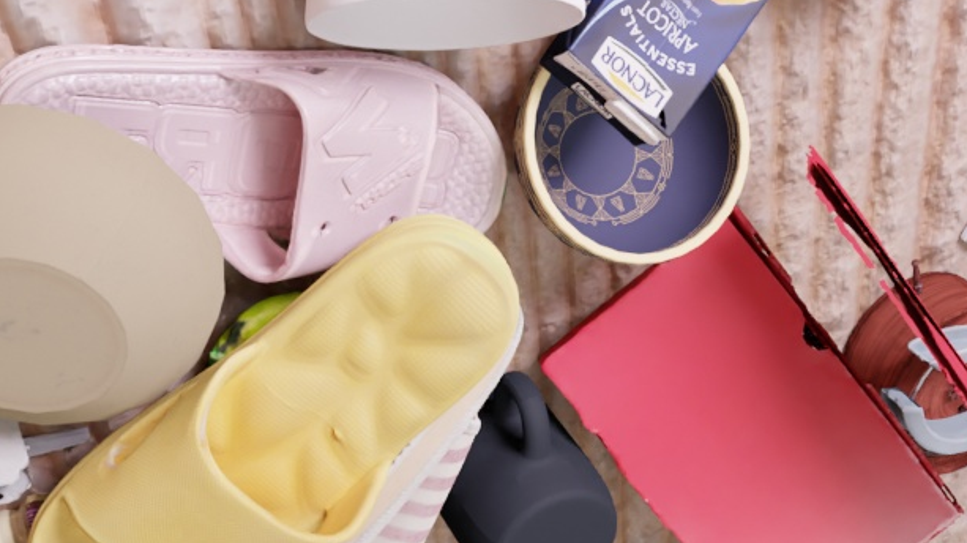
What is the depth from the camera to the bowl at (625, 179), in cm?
69.4
